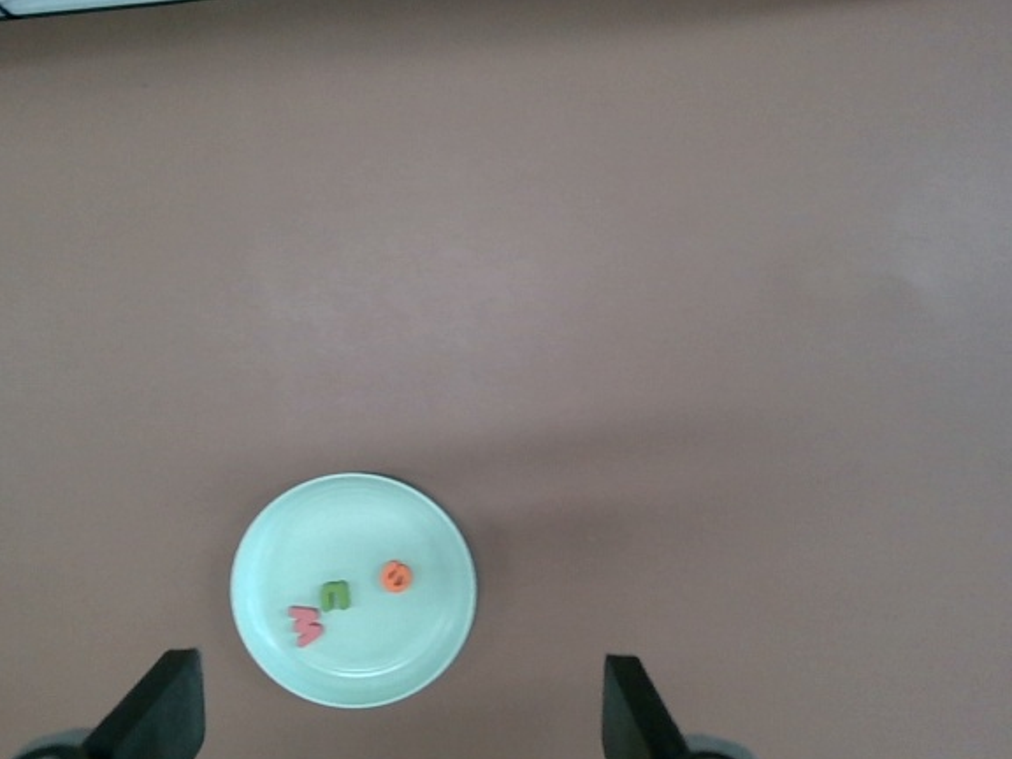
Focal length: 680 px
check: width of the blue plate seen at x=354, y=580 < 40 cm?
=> Yes
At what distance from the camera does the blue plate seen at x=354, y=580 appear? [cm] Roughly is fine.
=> Close to 58 cm.
